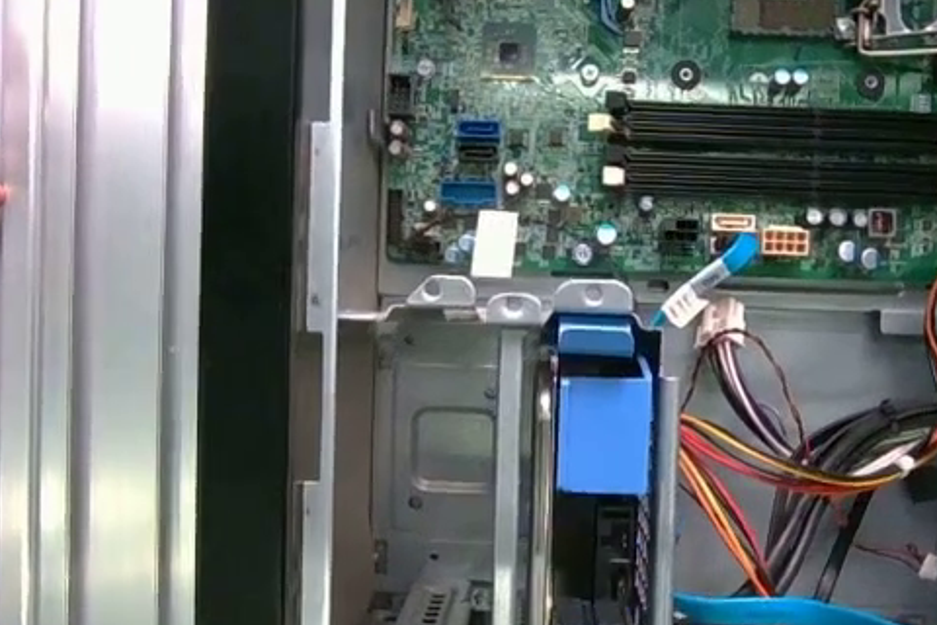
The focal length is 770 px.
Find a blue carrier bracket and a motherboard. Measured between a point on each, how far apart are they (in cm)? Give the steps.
Blue carrier bracket: at (604, 415), depth ~ 17.5 cm
Motherboard: at (643, 61), depth ~ 31.3 cm
Offset across the image ~ 13.2 cm
Depth offset = 31.3 - 17.5 = 13.8 cm
Total distance = sqrt(offset across the image**2 + depth offset**2) = sqrt(13.2**2 + 13.8**2) = 19.1 cm
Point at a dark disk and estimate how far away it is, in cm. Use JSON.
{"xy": [686, 73], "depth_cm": 31.3}
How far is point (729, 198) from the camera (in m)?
0.311
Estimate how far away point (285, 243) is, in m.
0.159
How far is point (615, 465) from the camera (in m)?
0.176
